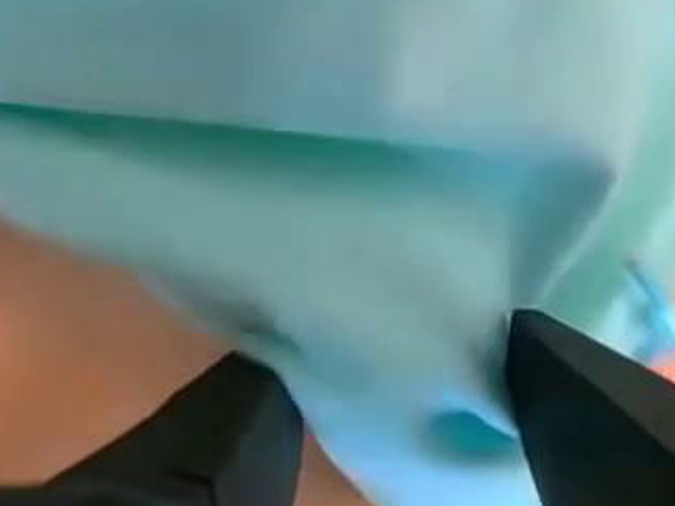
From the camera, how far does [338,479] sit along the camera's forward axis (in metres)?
0.151

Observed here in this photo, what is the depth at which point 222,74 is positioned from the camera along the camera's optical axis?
0.096 meters

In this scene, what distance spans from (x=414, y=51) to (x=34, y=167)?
5.7cm

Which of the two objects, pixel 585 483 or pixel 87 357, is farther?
pixel 87 357

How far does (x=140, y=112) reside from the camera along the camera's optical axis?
95mm

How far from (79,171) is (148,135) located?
0.011 meters

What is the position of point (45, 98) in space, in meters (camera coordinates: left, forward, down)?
(0.039, 0.092, -0.021)

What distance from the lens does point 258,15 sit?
9.6cm

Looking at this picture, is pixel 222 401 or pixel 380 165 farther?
pixel 380 165

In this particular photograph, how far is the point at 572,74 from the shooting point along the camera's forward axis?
12.3 cm

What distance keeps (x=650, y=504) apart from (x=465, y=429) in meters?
0.044

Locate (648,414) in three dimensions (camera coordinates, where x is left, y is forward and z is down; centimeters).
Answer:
(-3.2, 7.1, 1.7)

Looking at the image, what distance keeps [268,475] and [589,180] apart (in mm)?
80

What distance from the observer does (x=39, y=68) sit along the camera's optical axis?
0.298 ft

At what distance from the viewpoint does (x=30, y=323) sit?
11.0 centimetres

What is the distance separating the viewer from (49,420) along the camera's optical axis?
11.0 centimetres

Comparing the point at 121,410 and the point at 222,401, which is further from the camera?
the point at 121,410

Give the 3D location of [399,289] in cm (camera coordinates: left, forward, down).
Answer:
(-0.9, 10.3, 0.5)

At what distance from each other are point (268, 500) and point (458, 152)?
63mm

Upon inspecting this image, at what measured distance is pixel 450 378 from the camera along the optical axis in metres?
0.103

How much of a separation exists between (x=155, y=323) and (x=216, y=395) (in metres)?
0.053
